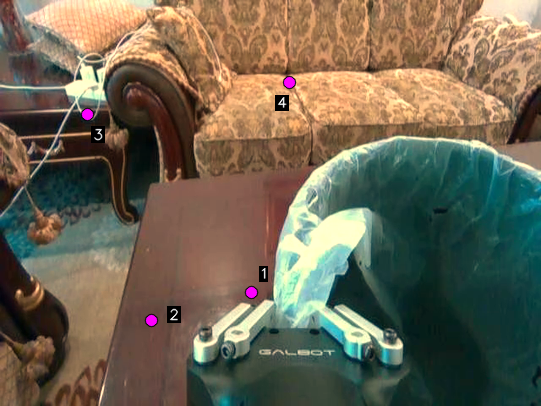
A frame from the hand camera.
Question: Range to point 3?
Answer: 113.8 centimetres

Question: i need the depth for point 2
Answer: 51.4 centimetres

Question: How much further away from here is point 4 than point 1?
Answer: 102.8 centimetres

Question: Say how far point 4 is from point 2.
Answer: 131.6 centimetres

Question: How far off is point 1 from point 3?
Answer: 102.5 centimetres

